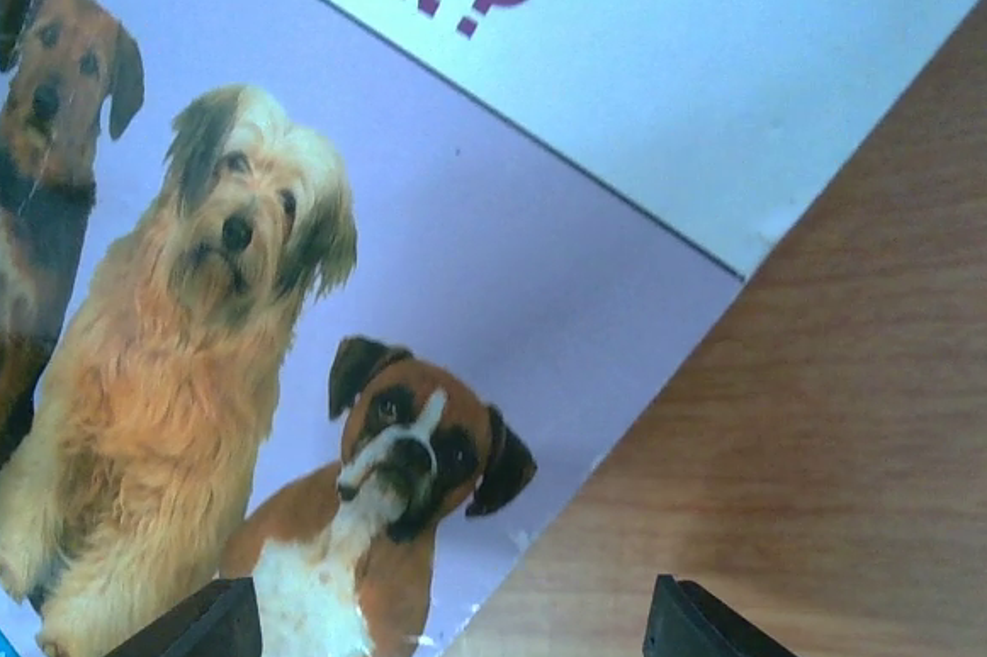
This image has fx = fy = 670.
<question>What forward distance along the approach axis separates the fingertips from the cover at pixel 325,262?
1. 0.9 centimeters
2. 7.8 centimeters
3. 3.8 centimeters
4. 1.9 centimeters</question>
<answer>3</answer>
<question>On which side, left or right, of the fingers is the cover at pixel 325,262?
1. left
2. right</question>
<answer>1</answer>
